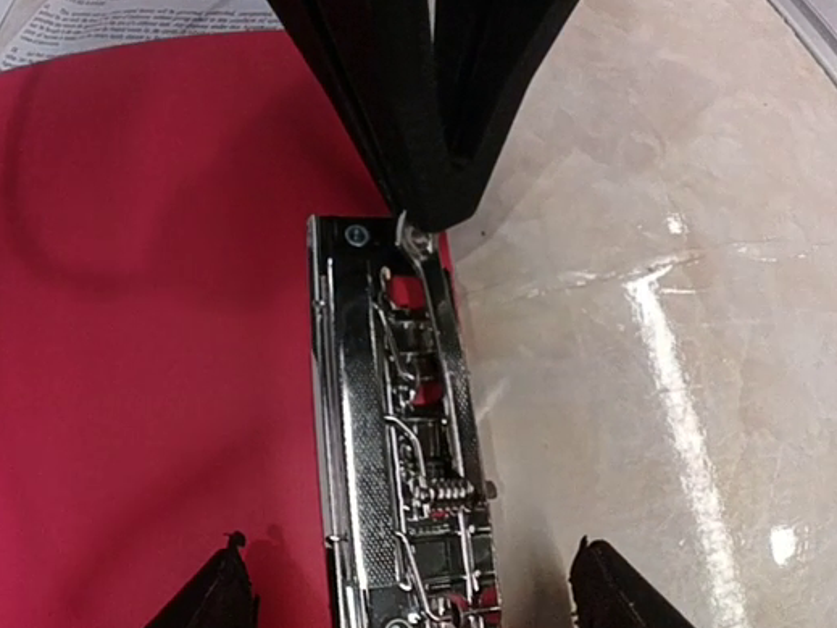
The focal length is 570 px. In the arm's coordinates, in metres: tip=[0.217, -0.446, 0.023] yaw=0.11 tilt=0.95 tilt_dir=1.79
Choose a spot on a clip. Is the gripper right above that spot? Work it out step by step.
Clip: at (403, 467)
Where the gripper would land: (416, 573)
Gap right in the image ~ -0.002 m
Gap up in the image ~ 0.021 m
Image right, in the arm's axes = (cos(yaw), sin(yaw)) = (cos(0.11), sin(0.11)) = (0.994, 0.110)
Image up, in the arm's axes = (-sin(yaw), cos(yaw)) = (-0.110, 0.994)
Move = gap right * image right + gap up * image up = -0.002 * (0.994, 0.110) + 0.021 * (-0.110, 0.994) = (-0.004, 0.021) m
New position = tip + move = (0.217, -0.446) + (-0.004, 0.021) = (0.213, -0.425) m
Length of the move = sqrt((-0.004)**2 + 0.021**2) = 0.021 m
Lined up (within 0.02 m)? 0.021 >= 0.02, so no
